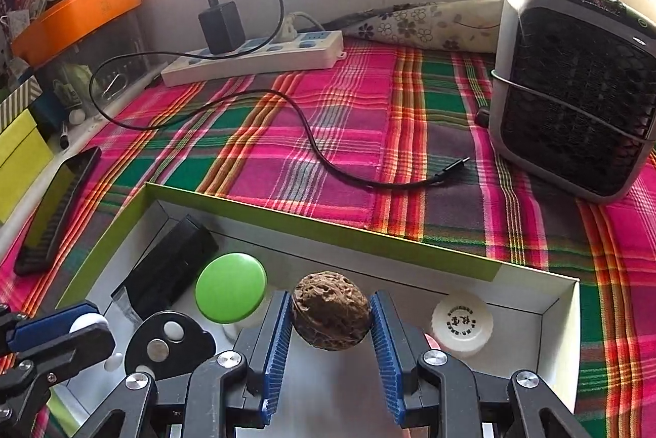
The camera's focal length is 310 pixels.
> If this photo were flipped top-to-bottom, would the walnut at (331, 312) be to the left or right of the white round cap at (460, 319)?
left
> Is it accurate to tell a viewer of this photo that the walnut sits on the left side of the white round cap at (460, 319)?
yes
